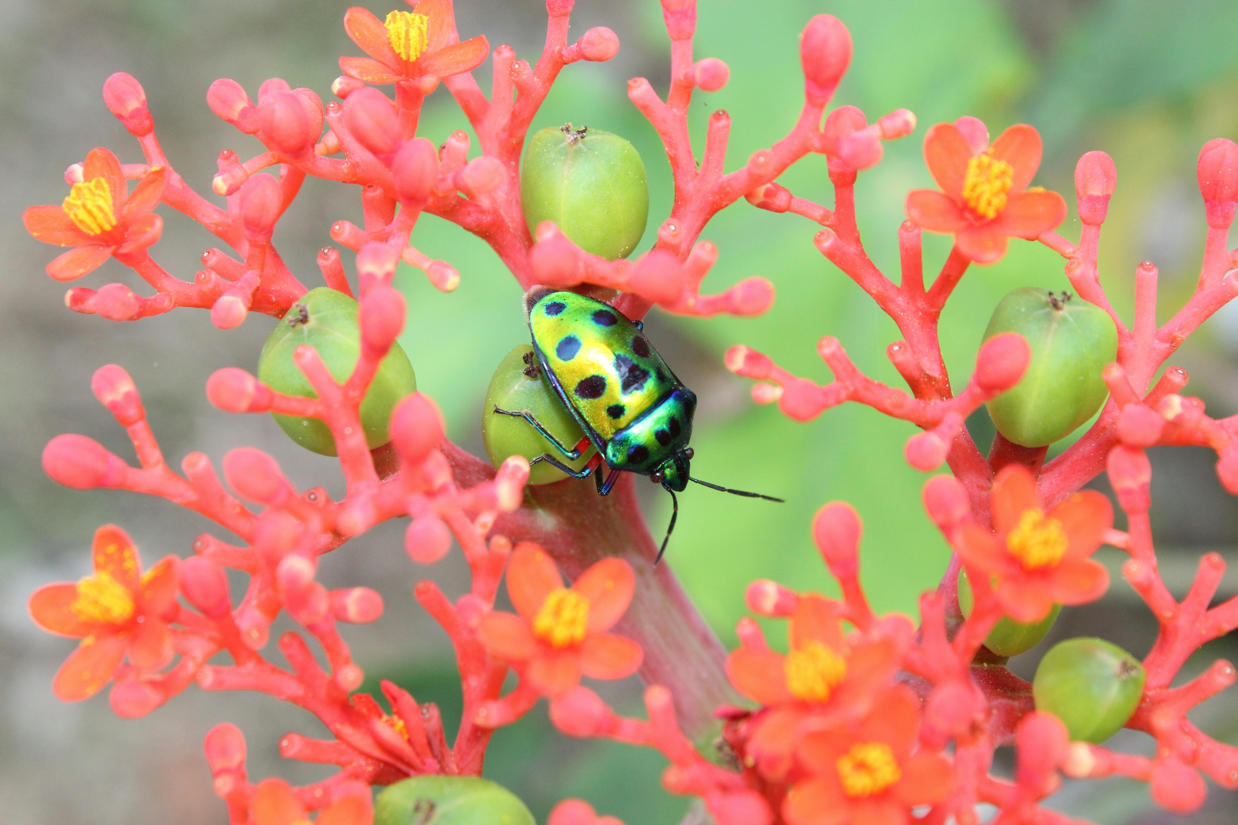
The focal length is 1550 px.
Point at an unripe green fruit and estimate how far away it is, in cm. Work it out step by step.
Location: (339, 359)
Opposite edges: (289, 309), (386, 442)
Apparent size = sqrt((386 - 289)^2 + (442 - 309)^2) = 165 px
Real size: about 1.0 cm
Distance = focal length * real size / apparent size = 1550 * 1.0 / 165 = 9.4 cm
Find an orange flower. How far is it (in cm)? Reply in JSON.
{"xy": [808, 680], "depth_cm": 8.8}
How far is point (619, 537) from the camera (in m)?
0.11
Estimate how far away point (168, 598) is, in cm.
9.2
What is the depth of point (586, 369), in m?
0.11
